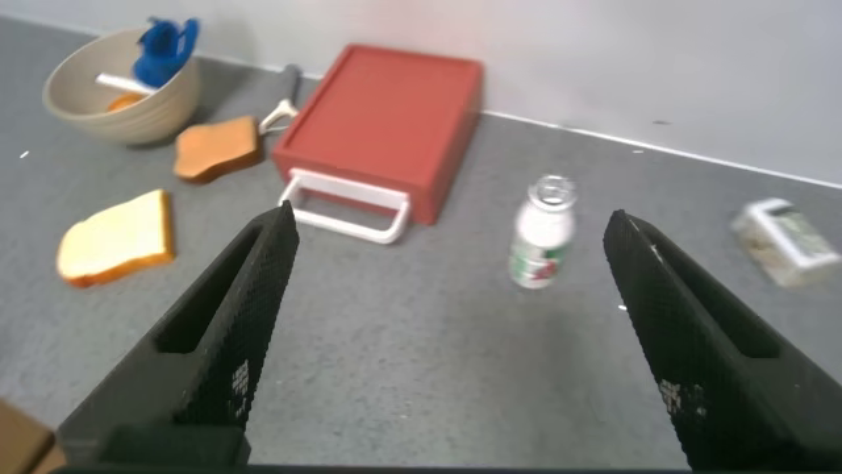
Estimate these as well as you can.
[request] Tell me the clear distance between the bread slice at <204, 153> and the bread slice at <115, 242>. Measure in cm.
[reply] 2.8 centimetres
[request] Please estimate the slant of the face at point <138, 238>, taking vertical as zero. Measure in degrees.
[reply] 89 degrees
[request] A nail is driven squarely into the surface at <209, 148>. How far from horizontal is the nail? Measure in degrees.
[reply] 88 degrees
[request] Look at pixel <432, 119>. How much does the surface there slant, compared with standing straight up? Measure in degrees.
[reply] 89 degrees
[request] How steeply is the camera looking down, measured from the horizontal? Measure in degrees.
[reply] 57 degrees
